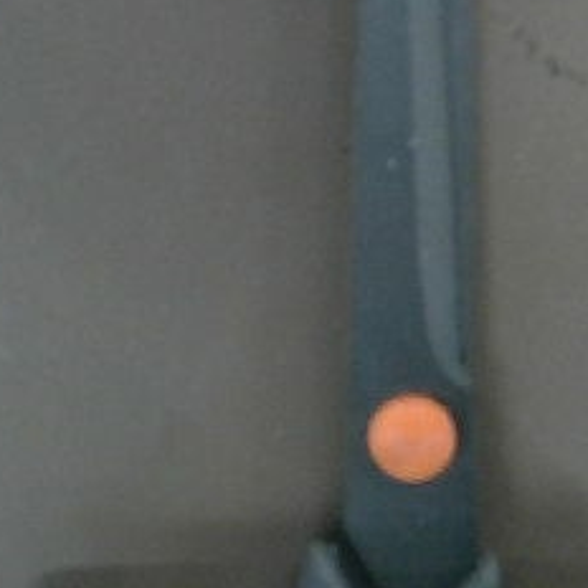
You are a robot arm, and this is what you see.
1. For the quickest grab of the orange pivot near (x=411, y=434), should the gripper parked at the right or left edge of the picture be used?
right
2. If the image centre were the origin and the x-axis pointed left, would the orange pivot's x value be negative or positive?
negative
